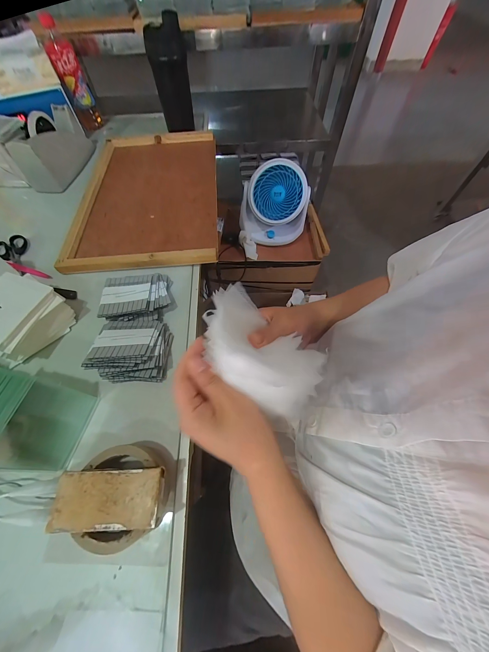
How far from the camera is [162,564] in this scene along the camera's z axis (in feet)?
0.84

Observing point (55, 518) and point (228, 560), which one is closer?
point (55, 518)

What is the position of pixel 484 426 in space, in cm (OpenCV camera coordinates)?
(13.3, 5.6, 13.8)

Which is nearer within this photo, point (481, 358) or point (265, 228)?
point (481, 358)

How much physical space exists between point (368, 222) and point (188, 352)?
1959 mm

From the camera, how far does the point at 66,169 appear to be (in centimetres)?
56.1

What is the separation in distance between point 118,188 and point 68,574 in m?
0.67

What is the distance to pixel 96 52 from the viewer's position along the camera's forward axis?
699 millimetres

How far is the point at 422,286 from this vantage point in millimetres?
226

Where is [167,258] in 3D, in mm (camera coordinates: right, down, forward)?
(-143, -125, 435)

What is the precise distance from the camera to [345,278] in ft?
6.01

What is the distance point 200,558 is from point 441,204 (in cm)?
209.2

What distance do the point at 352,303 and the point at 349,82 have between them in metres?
0.84

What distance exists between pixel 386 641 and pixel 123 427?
31.5 cm

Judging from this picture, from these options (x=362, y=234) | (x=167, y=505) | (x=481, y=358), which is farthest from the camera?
(x=362, y=234)

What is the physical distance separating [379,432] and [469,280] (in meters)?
0.14

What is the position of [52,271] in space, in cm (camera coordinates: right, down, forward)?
(-37.1, -10.6, 44.5)

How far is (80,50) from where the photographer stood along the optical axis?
26.89 inches

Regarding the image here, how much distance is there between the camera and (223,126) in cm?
151.5

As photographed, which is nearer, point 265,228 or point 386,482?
point 386,482

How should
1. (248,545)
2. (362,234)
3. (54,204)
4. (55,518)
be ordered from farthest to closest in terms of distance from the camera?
(362,234), (54,204), (248,545), (55,518)

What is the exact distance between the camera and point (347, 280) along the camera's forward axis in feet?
6.02

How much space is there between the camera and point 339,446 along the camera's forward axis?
8.30 inches
